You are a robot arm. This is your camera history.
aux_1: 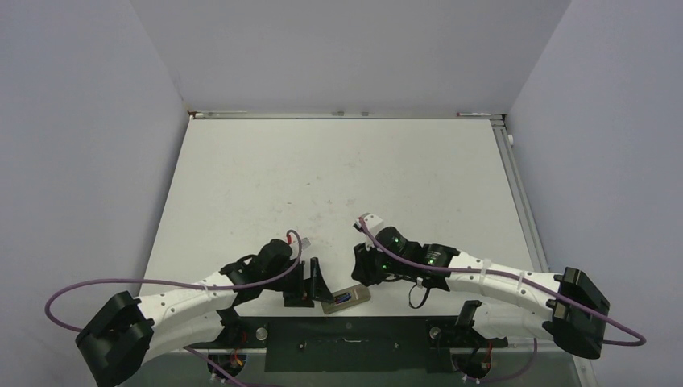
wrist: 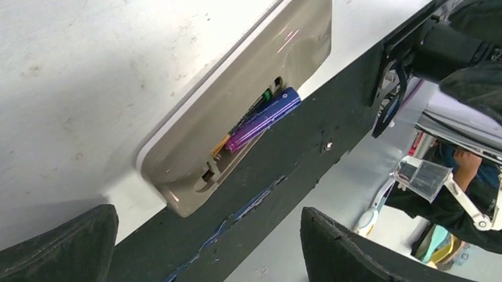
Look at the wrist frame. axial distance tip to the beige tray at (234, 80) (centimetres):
5
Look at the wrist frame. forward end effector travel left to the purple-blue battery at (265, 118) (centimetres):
5
